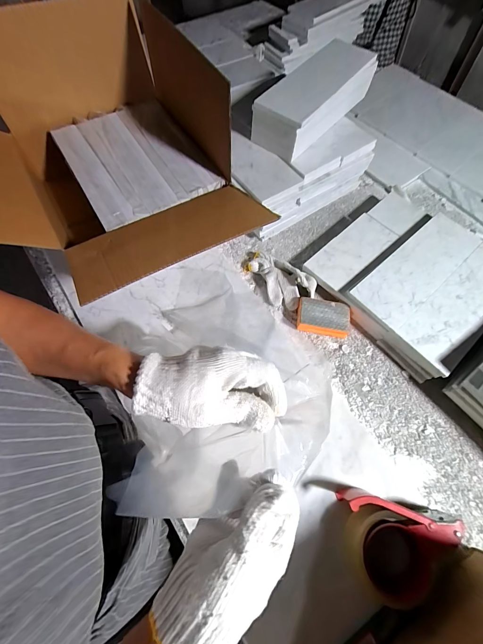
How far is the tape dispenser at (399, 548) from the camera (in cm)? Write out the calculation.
Edges: (335, 495), (463, 533)
True span ≈ 17.8 cm
Span in the image = √((463 - 335)² + (533 - 495)²) = 134 px
Focal length ≈ 280 px
Depth = focal length · true span / span in the image = 280 · 17.8 / 134 = 37.2 cm
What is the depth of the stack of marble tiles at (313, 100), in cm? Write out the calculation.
Edges: (257, 144), (364, 49)
True span ≈ 29.8 cm
Span in the image = √((364 - 257)² + (144 - 49)²) = 143 px
Depth = focal length · true span / span in the image = 280 · 29.8 / 143 = 58.3 cm
